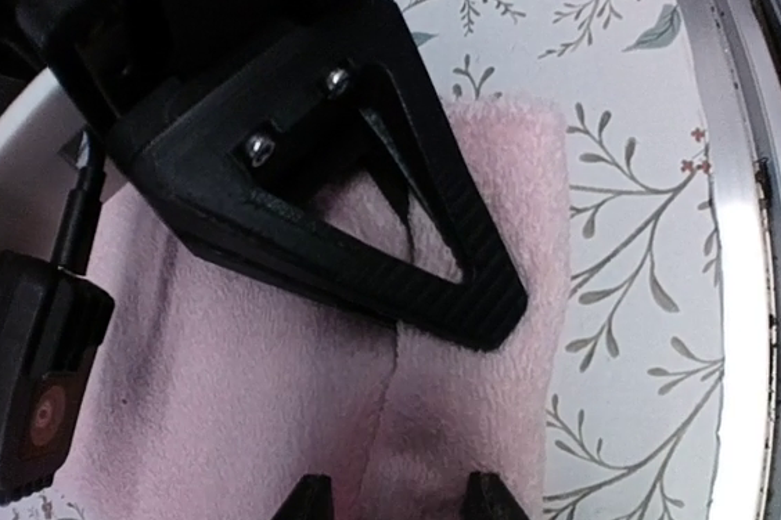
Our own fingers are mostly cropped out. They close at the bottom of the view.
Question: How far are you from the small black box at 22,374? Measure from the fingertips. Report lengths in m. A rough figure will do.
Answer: 0.08

